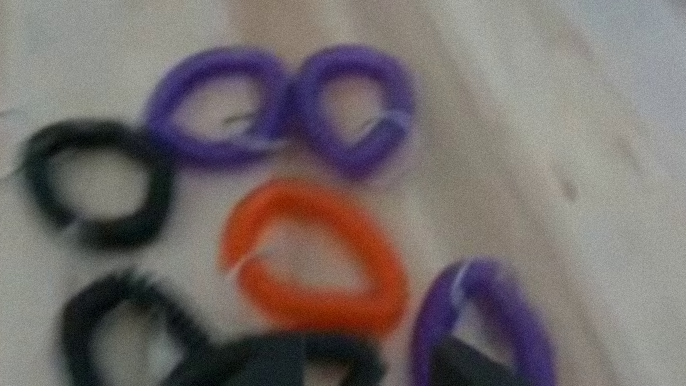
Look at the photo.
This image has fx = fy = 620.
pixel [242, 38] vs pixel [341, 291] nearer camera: Pixel [341, 291].
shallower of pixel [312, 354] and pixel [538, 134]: Pixel [312, 354].
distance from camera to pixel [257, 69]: 0.22 m.
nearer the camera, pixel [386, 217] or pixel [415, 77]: Pixel [386, 217].
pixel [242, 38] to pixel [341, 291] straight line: 0.11 m.
